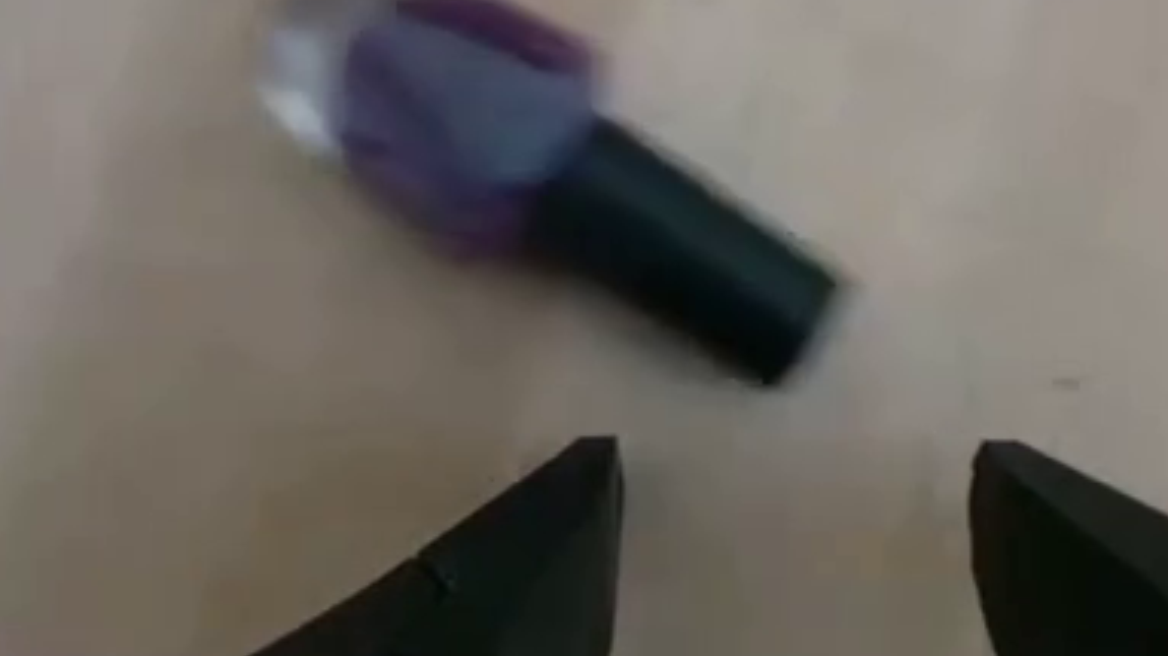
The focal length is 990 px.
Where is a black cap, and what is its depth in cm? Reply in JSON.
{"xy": [690, 266], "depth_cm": 9.8}
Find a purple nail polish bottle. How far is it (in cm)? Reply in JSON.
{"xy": [446, 117], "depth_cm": 9.3}
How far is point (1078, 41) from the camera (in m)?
0.12
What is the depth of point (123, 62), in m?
0.10
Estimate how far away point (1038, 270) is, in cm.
12.0
